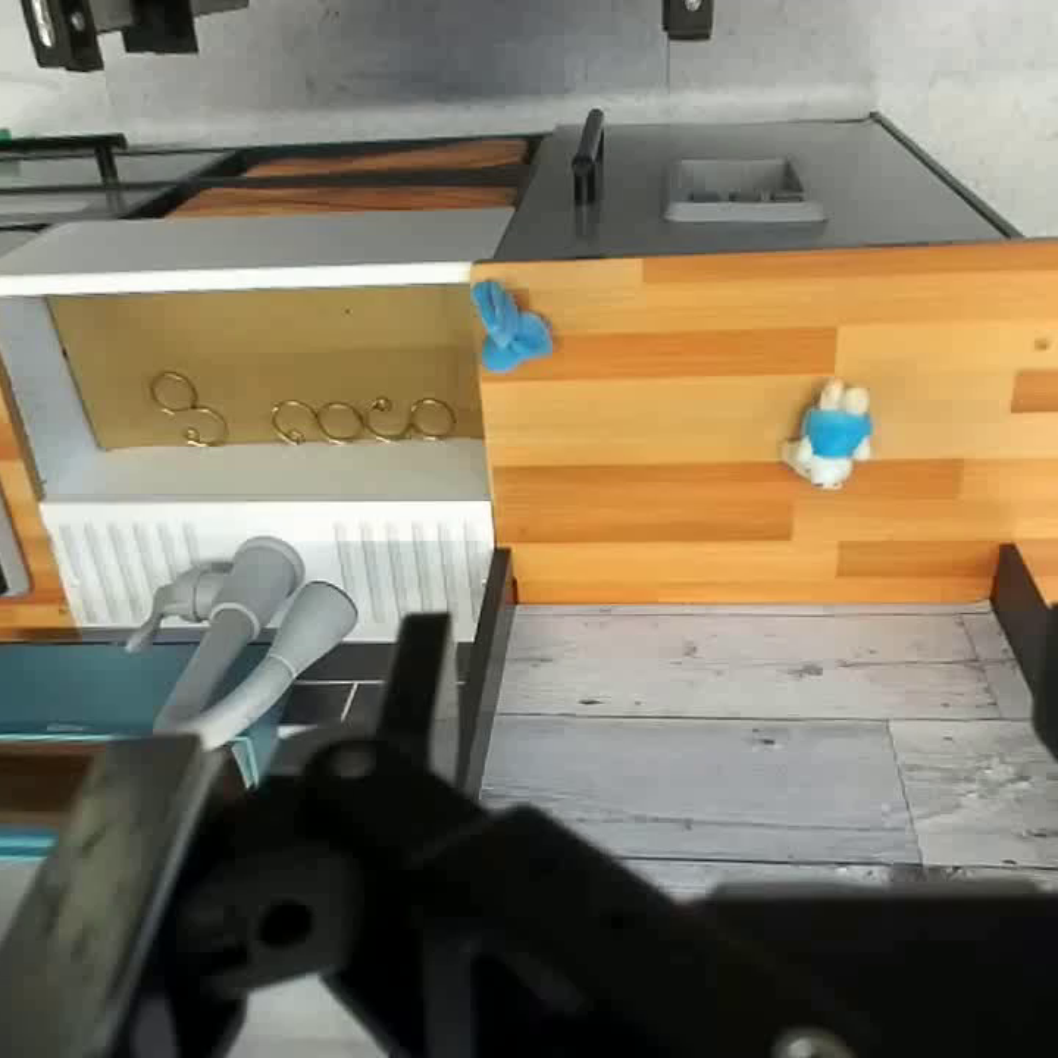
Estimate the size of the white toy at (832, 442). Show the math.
Real size: about 6.6 cm
Edges: (808, 479), (867, 391)
Apparent size = sqrt((867 - 808)^2 + (479 - 391)^2) = 106 px
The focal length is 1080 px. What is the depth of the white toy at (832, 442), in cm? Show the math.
Distance = focal length * real size / apparent size = 1080 * 6.6 / 106 = 67.2 cm
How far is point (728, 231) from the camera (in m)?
0.707
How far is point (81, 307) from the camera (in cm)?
79.1
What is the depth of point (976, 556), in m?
0.726
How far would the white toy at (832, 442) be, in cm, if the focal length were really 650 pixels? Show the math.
Distance = focal length * real size / apparent size = 650 * 6.6 / 106 = 40.5 cm
